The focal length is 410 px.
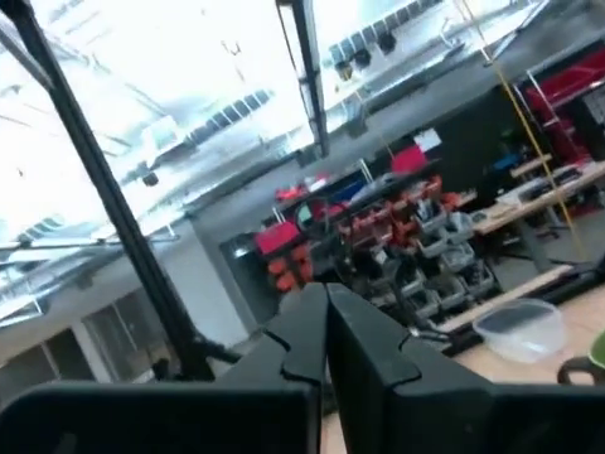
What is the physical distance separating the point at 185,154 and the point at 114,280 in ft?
5.264

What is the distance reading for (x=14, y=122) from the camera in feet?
9.446

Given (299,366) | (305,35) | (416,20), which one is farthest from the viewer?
(416,20)

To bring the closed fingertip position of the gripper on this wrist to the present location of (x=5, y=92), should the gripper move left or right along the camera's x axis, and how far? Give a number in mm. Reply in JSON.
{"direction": "left", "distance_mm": 2042}

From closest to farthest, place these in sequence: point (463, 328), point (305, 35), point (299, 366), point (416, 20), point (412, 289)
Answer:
point (299, 366), point (463, 328), point (412, 289), point (305, 35), point (416, 20)

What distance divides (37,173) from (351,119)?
3096 millimetres

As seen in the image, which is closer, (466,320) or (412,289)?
(466,320)

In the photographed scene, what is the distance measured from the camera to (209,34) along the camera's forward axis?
2.932 metres

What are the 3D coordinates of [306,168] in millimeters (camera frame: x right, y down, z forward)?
(41, -642, 4502)

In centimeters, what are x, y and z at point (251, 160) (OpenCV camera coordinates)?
(-56.7, -72.7, 448.1)

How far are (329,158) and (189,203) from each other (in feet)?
5.299

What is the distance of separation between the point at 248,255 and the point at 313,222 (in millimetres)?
2135

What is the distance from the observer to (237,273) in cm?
446.3

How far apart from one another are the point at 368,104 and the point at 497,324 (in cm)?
405.7

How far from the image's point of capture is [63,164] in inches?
140.13

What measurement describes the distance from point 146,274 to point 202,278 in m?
3.798

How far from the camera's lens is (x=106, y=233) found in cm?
442.0

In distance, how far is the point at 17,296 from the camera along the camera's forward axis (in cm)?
426.8

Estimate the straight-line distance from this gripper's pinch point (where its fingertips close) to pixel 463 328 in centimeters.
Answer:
73.2

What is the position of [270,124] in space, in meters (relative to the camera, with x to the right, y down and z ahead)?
(-0.355, -1.116, 4.439)

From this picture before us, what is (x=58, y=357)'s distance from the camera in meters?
4.257

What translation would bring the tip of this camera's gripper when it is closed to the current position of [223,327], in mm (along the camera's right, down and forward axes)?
(-871, 1076, 4313)

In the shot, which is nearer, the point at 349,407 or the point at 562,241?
the point at 349,407

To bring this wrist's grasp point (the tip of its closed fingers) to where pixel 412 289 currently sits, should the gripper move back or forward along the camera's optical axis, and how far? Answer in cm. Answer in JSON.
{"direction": "forward", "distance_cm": 220.9}

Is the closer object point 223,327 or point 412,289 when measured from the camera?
point 412,289

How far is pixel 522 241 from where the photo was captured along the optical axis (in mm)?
2463

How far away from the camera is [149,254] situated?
76.6 centimetres
